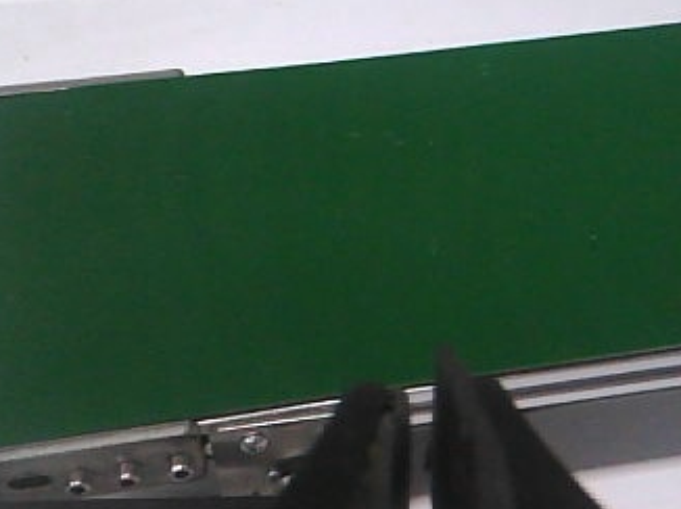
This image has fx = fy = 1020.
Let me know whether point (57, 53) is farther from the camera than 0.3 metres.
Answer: Yes
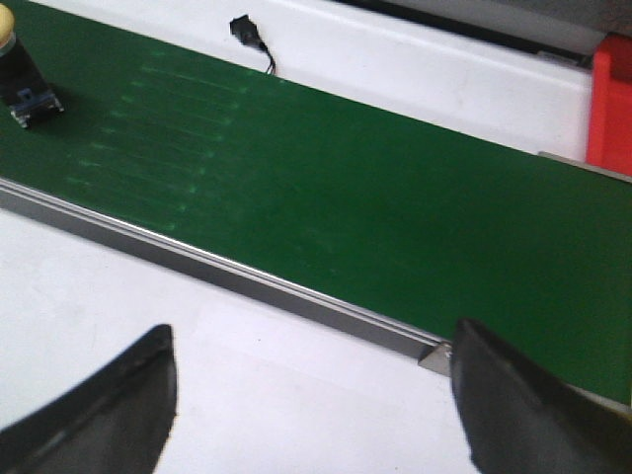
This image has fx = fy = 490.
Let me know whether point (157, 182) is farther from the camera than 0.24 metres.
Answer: Yes
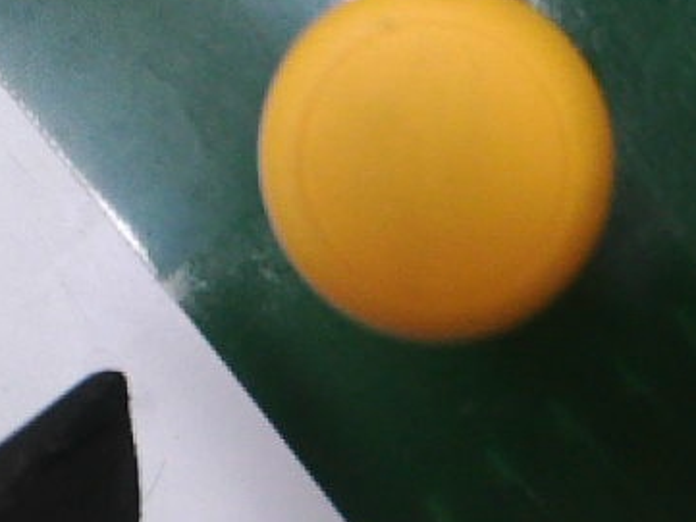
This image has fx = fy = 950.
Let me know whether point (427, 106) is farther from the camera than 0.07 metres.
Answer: Yes
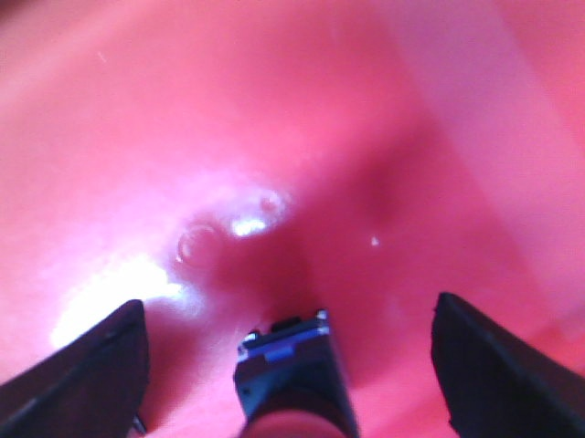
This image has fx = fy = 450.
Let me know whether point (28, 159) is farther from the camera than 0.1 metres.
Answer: Yes
